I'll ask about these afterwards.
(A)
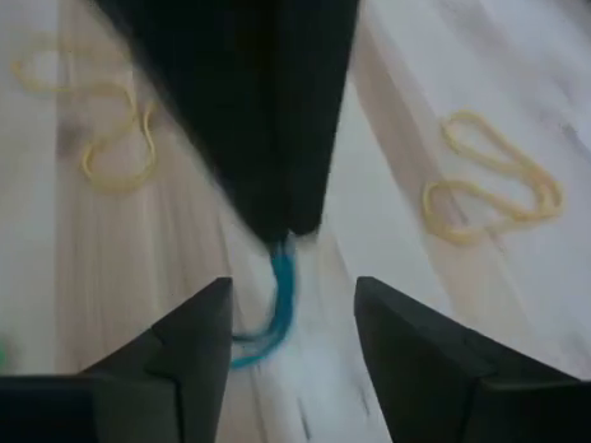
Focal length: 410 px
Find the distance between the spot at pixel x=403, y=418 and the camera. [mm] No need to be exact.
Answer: 82
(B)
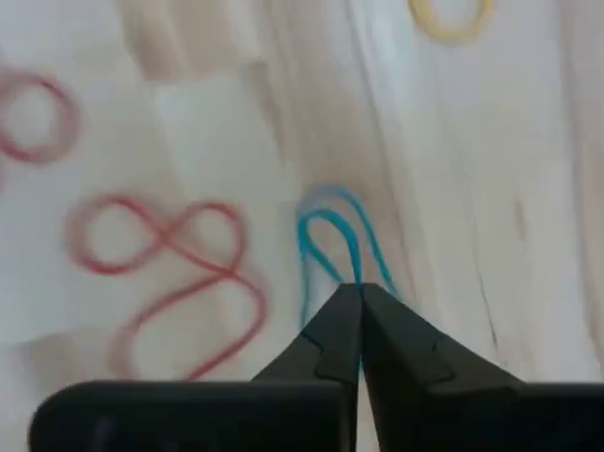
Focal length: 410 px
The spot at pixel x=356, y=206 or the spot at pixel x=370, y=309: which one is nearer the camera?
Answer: spot at pixel x=370, y=309
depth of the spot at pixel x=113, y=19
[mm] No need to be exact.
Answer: 148
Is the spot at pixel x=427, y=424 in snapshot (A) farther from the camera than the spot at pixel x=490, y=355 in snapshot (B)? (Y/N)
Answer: N.
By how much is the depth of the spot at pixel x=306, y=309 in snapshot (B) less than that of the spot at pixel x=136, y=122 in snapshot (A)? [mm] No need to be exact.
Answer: 44
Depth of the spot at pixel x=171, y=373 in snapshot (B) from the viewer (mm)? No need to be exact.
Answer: 183
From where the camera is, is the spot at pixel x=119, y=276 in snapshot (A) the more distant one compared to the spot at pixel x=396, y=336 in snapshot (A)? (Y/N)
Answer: Y.
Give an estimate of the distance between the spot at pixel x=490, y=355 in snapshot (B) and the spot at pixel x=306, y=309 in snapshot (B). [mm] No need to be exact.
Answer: 92
